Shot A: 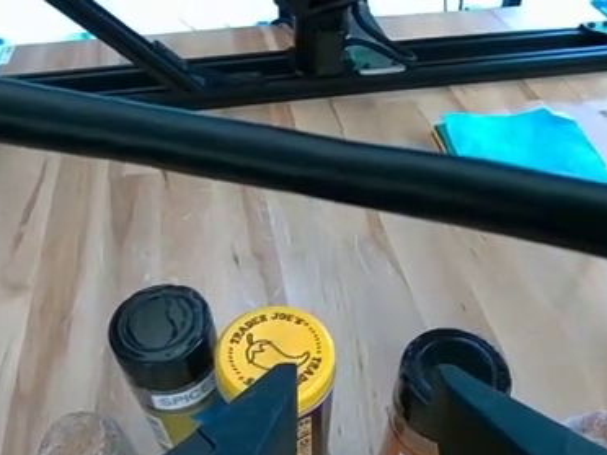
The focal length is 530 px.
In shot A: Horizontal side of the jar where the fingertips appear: right
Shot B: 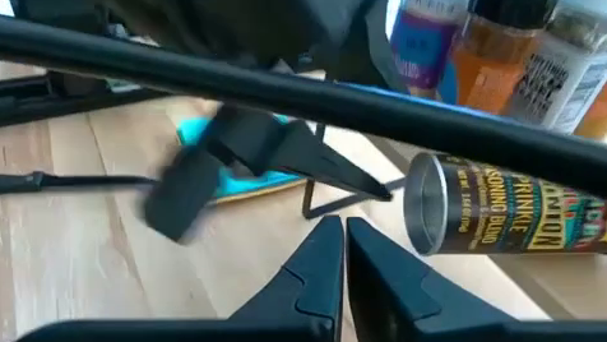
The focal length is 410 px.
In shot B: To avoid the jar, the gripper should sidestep left.
